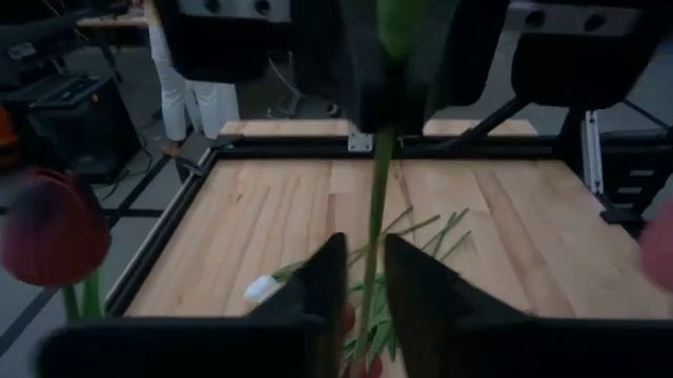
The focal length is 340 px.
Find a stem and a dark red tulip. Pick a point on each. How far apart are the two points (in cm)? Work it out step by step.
Stem: at (386, 134), depth ≈ 8.2 cm
Dark red tulip: at (55, 231), depth ≈ 12.1 cm
Difference in the image plane ≈ 11.7 cm
Depth difference = 12.1 - 8.2 = 3.9 cm
Straight-line distance = √(difference in the image plane² + depth difference²) = √(11.7² + 3.9²) = 12.3 cm
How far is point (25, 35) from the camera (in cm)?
271.0
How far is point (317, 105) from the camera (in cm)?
291.2
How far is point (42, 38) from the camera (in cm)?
283.6
